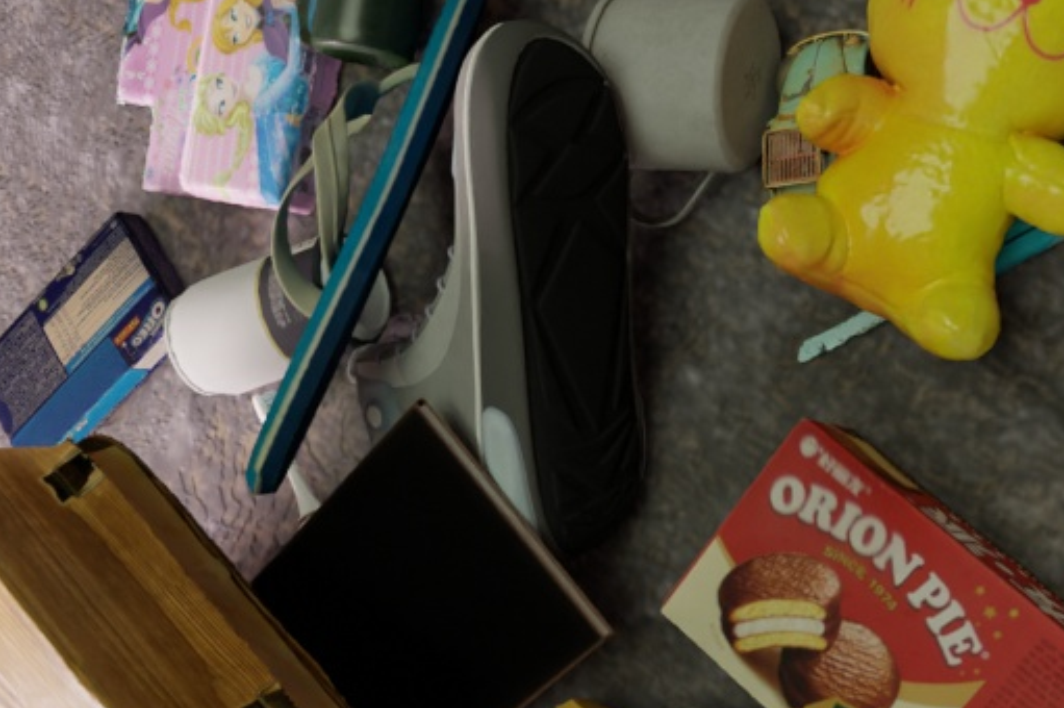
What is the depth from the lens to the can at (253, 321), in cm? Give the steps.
Edge pixels: (169, 362), (384, 277)
Actual span parallel to the image plane ≈ 12.5 cm
Apparent span = √((384 - 169)² + (362 - 277)²) = 231 px
Focal length ≈ 1910 px
Distance = focal length · actual span / apparent span = 1910 · 12.5 / 231 = 103.4 cm
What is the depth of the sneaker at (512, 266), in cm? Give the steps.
Edge pixels: (526, 21), (380, 434)
Actual span parallel to the image plane ≈ 21.0 cm
Apparent span = √((526 - 380)² + (434 - 21)²) = 438 px
Distance = focal length · actual span / apparent span = 1910 · 21.0 / 438 = 91.6 cm
